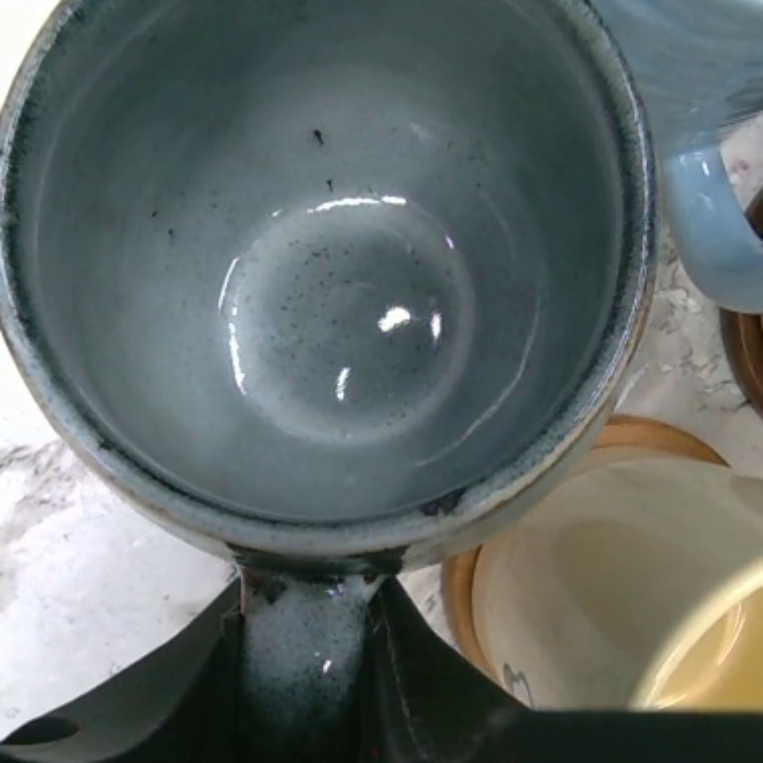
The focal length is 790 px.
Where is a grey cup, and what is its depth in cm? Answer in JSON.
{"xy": [320, 245], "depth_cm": 13.7}
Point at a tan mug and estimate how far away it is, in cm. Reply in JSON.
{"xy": [669, 581], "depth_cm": 12.7}
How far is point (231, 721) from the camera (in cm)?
7.7
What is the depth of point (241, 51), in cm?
11.8
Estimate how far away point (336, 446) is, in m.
0.13
